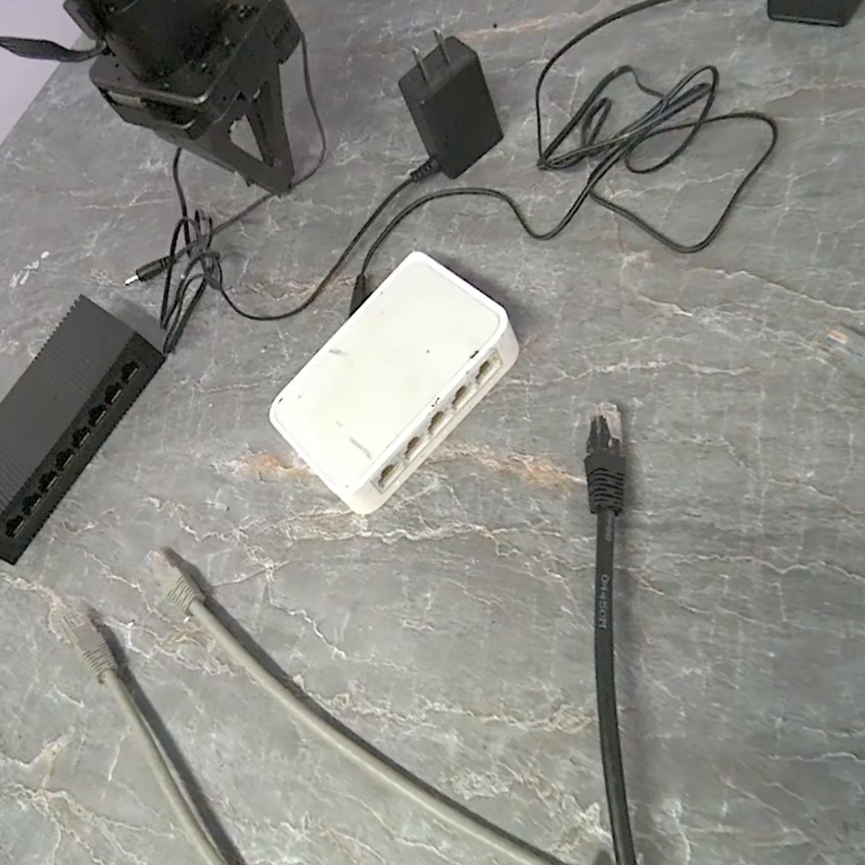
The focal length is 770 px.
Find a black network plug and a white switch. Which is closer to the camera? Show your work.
Black network plug: pixel (604, 460), depth ≈ 29.0 cm
White switch: pixel (384, 377), depth ≈ 33.9 cm
Compare the depths: 29.0 < 33.9
Closer to the camera: black network plug
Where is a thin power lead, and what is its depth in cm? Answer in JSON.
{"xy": [189, 258], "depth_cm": 47.5}
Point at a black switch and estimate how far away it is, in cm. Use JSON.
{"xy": [52, 426], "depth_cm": 42.3}
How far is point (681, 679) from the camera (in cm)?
26.0
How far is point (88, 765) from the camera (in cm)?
35.3
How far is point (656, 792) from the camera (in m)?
0.249
